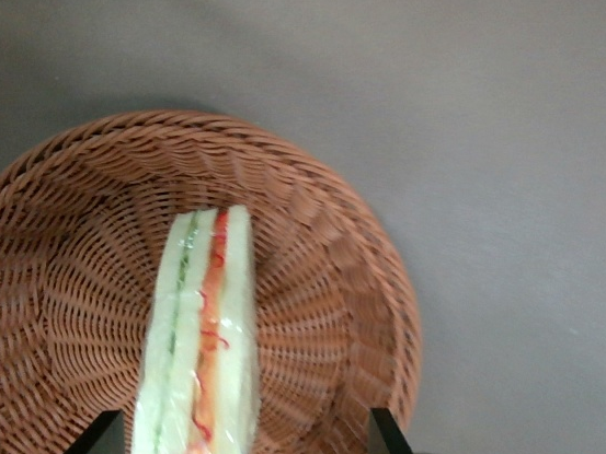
### Distance of the basket at (324, 252) from camera < 70 centimetres? Reply YES or NO.
YES

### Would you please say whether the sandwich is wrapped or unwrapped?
The sandwich is wrapped in clear plastic.

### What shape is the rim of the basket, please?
Round

### Compute the depth of the sandwich at (198, 350) in camera coordinates. Use centimeters. Don't use digits.
twenty-one centimetres

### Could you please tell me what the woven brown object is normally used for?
Holding or carrying things

### does the surface at (233, 45) sit further than 50 centimetres away from the lens
Reply YES or NO.
NO

### Which is further into the scene, the surface at (191, 451) or the surface at (469, 175)?
the surface at (469, 175)

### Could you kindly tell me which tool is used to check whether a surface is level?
A spirit level

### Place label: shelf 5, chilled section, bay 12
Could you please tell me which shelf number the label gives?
Shelf 5

